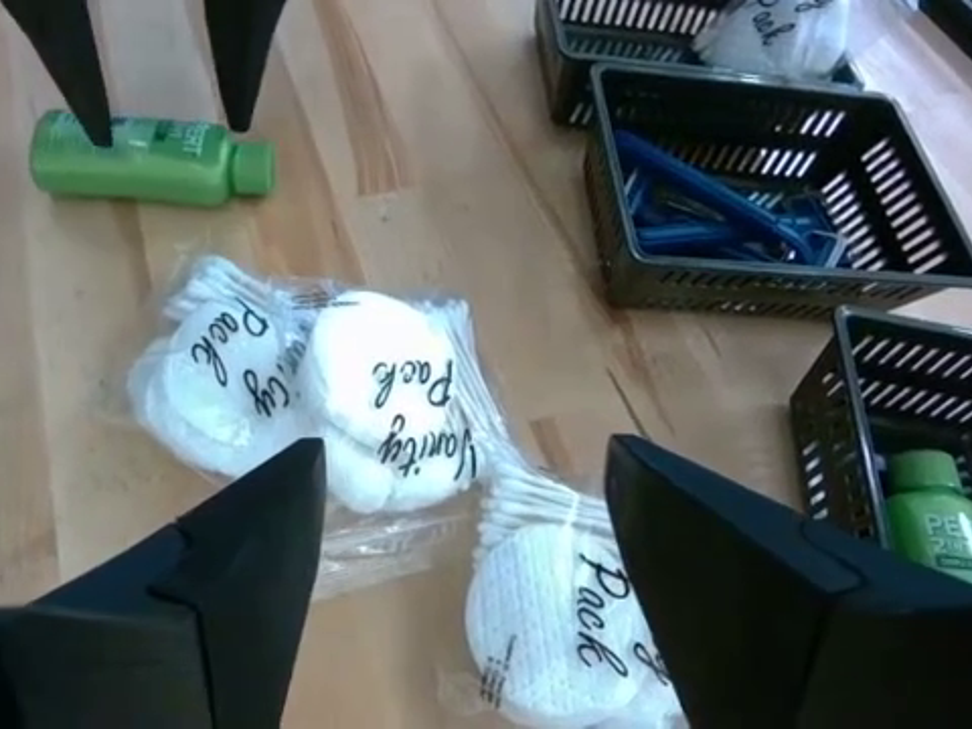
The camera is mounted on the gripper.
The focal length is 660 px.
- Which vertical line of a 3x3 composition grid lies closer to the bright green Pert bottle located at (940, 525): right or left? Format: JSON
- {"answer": "right"}
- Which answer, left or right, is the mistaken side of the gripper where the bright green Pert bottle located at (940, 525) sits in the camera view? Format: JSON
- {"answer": "left"}
